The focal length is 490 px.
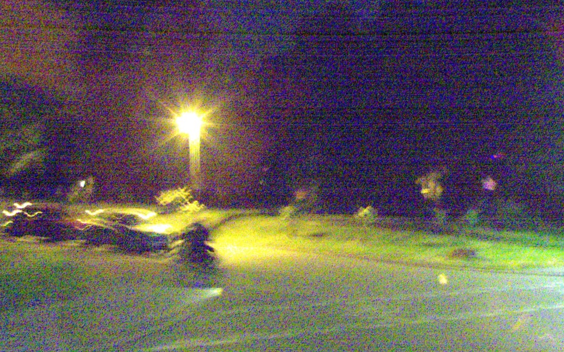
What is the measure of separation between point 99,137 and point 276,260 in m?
32.4

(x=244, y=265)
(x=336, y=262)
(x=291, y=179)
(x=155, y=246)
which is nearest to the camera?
(x=244, y=265)

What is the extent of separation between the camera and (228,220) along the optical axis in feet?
96.3

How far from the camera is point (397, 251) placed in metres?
17.1

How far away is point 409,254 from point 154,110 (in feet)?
102

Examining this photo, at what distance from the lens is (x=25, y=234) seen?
70.2 feet

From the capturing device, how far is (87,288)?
32.7 feet

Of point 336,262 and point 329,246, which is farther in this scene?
point 329,246

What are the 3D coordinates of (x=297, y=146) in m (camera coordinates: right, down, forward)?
(1.15, -1.97, 34.13)

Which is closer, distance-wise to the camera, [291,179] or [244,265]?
[244,265]

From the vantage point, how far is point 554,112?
24.3 metres

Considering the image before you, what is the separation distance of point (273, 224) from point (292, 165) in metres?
6.30

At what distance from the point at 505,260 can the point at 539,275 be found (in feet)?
8.98

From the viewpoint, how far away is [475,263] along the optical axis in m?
14.0

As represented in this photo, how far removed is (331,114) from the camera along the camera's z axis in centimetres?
3180

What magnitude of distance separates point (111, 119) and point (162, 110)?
403 cm

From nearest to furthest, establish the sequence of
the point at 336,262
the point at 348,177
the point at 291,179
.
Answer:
the point at 336,262 → the point at 348,177 → the point at 291,179

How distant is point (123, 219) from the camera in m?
17.7

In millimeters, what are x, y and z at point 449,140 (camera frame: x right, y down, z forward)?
(9796, -2029, 28063)

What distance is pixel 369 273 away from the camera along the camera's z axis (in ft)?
40.0

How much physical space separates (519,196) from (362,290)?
26704 millimetres

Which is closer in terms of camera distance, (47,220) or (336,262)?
(336,262)

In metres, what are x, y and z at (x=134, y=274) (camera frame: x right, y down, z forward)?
(-3.31, 2.18, 11.62)
